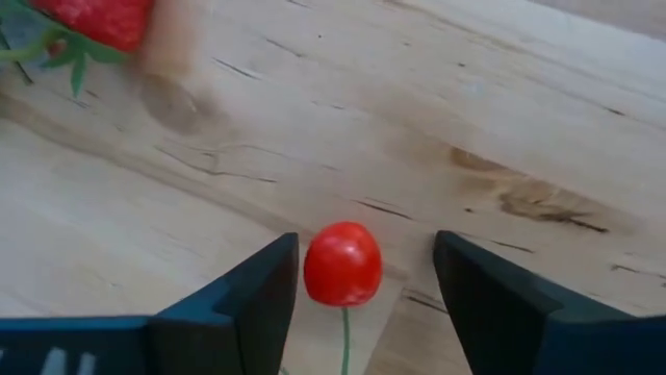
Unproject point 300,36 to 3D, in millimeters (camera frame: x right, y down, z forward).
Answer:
(-12, -47, 104)

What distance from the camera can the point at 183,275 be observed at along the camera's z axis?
13.1 centimetres

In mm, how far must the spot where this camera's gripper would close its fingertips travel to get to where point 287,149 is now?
42

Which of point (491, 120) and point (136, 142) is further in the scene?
point (136, 142)

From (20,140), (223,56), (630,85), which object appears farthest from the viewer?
(20,140)

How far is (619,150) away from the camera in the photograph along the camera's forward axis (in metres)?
0.089

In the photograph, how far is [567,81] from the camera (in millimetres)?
90

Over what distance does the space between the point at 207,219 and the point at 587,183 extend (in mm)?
122

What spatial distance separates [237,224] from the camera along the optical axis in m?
0.121

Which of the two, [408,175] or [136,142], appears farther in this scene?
[136,142]

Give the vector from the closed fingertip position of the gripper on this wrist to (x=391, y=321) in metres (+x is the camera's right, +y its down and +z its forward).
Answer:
(0.007, 0.026, 0.004)

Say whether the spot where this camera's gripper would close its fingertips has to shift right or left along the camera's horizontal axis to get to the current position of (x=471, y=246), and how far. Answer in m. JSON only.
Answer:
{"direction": "right", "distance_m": 0.025}

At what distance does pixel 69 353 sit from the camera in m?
0.036

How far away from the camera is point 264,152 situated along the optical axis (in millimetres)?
114

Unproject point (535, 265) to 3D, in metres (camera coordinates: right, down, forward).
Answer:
(0.058, 0.023, 0.099)

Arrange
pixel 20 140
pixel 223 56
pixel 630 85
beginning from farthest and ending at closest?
pixel 20 140 → pixel 223 56 → pixel 630 85

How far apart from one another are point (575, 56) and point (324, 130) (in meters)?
0.072

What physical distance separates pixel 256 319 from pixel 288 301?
0.080 feet

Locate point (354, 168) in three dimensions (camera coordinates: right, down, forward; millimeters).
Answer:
(5, -6, 108)

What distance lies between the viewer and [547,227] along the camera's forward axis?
0.097 m

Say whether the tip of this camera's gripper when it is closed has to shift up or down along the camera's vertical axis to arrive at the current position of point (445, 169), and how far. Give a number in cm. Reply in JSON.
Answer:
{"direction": "up", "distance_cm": 2.4}

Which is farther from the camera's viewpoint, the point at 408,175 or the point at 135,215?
the point at 135,215

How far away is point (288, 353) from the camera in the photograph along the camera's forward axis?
12.5 cm

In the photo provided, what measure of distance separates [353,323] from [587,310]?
0.074 metres

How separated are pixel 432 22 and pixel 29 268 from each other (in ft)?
0.635

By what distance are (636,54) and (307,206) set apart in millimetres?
99

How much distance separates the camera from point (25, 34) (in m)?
0.109
